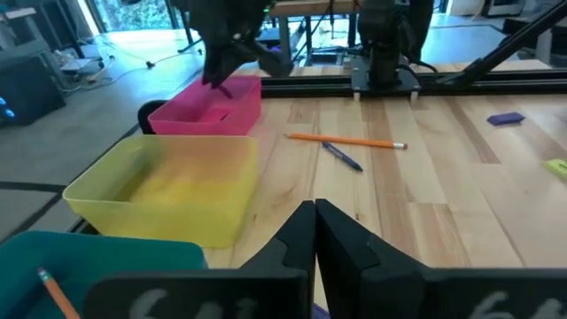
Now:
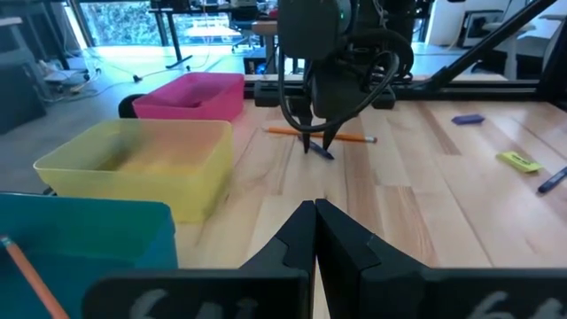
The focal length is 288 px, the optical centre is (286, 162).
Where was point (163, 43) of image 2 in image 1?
[173, 25]
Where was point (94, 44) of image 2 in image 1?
[105, 30]
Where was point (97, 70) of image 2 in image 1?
[111, 57]
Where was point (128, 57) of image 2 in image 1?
[139, 42]
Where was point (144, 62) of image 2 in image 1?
[156, 47]
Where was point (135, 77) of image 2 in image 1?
[148, 63]
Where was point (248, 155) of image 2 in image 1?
[272, 166]
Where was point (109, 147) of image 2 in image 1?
[132, 164]
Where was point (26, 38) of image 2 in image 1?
[40, 28]
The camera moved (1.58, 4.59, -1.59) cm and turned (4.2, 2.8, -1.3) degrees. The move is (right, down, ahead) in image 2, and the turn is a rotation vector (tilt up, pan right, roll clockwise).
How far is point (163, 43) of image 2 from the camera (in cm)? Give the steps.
Match in image 1: (173, 25)
Lens distortion: small
Without the rotation = (173, 25) rotated by (-4.2, -2.8, 1.3) degrees = (163, 45)
Parallax in y = 45 - 43 = 2 px, too small to triangulate
Depth by eye ≈ 404.9 cm
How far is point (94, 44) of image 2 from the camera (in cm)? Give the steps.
Match in image 1: (105, 30)
Lens distortion: small
Without the rotation = (105, 30) rotated by (-4.2, -2.8, 1.3) degrees = (94, 47)
Parallax in y = 47 - 44 = 3 px, too small to triangulate
Depth by eye ≈ 417.5 cm
